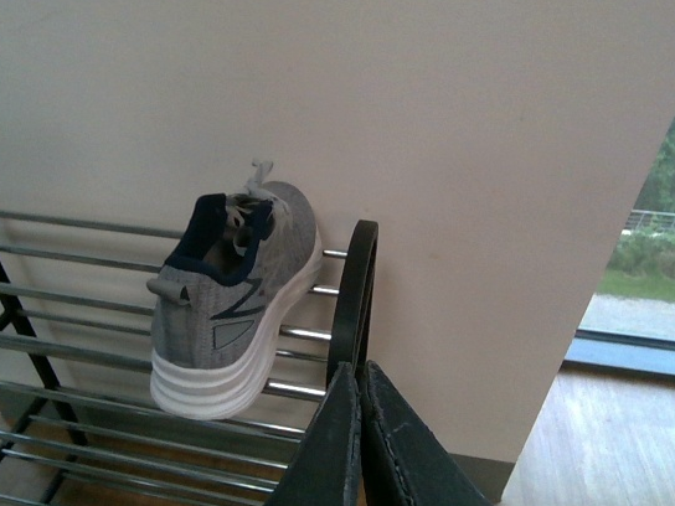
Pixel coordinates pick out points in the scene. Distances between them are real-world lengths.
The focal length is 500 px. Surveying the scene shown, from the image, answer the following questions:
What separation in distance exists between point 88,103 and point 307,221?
0.24 metres

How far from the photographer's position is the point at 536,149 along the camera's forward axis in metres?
0.42

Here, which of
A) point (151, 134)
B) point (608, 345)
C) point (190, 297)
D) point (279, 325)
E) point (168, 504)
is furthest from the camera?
point (608, 345)

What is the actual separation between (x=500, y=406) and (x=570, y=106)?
1.214 ft

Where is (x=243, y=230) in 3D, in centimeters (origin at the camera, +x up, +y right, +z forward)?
(1.5, -6.3, 32.9)

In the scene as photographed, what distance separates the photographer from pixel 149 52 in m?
0.42

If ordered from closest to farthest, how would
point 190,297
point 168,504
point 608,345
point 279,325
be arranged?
point 190,297 → point 279,325 → point 168,504 → point 608,345

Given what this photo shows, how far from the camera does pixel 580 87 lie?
390 mm

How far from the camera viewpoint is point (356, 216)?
1.550 feet

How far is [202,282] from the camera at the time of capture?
10.21 inches

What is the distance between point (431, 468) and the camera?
6.9cm

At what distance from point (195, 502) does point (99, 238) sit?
17.28 inches

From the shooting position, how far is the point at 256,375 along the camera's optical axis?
1.014 feet

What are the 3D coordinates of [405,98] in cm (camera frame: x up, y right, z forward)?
(12.6, 5.5, 41.0)

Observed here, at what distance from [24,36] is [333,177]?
0.30 metres

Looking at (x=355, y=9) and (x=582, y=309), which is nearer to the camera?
(x=355, y=9)

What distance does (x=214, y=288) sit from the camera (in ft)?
0.87

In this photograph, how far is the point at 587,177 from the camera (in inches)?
16.92

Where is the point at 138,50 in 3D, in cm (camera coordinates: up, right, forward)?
(17.3, -17.0, 41.8)

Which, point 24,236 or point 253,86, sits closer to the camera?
point 253,86

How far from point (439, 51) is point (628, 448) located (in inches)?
33.12

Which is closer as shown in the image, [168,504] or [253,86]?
[253,86]
